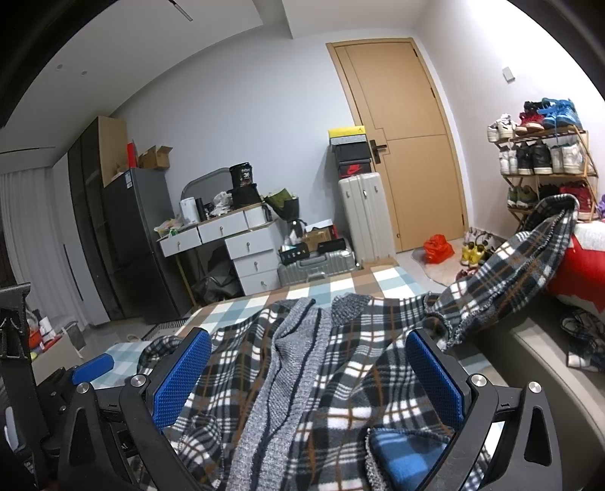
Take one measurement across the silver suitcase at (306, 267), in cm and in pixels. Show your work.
Real size ≈ 42.9 cm
Endpoints: (278, 274), (354, 257)
Size in the image = √((354 − 278)² + (274 − 257)²) = 78 px
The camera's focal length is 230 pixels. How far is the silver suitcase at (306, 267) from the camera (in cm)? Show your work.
Distance from the camera = focal length × real size ÷ size in the image = 230 × 42.9 ÷ 78 = 126.5 cm
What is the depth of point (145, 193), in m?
1.459
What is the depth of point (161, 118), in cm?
160.5
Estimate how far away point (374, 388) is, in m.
0.196
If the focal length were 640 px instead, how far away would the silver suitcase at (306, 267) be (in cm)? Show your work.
Distance from the camera = focal length × real size ÷ size in the image = 640 × 42.9 ÷ 78 = 352.0 cm
